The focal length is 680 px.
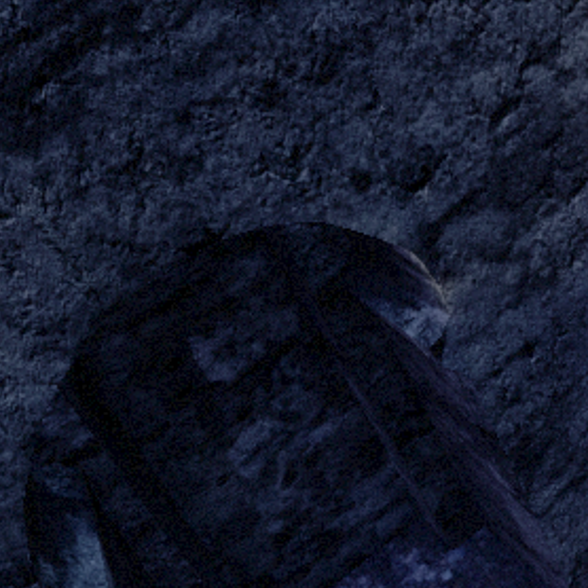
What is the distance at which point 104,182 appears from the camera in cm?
137

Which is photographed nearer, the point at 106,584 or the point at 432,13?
the point at 432,13

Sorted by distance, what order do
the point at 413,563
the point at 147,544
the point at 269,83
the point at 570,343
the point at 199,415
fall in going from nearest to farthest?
1. the point at 269,83
2. the point at 570,343
3. the point at 147,544
4. the point at 199,415
5. the point at 413,563

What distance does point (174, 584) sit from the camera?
249cm

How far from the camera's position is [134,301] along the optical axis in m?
2.30

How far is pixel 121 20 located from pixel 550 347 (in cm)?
152

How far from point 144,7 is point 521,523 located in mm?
2104

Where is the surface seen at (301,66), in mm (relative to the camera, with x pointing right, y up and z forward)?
(15, 511, 1453)

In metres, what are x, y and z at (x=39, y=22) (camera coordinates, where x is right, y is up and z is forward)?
(-0.49, 0.52, 1.21)

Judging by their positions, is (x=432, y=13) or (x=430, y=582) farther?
(x=430, y=582)

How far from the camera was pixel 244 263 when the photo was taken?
241 centimetres

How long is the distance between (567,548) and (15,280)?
199cm

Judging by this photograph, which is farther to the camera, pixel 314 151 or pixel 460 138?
pixel 460 138

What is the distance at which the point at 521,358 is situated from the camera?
204 centimetres

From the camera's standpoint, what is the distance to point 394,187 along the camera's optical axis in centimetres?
166

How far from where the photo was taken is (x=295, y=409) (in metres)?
2.72

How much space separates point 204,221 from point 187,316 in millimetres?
954

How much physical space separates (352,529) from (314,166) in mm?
1989

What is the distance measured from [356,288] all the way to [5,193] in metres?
1.23

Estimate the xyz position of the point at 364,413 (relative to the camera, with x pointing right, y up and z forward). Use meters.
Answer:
(0.28, -0.46, 2.88)

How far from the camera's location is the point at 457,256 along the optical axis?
1815mm

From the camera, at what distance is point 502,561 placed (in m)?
2.90

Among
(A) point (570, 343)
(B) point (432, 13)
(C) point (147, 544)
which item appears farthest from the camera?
(C) point (147, 544)
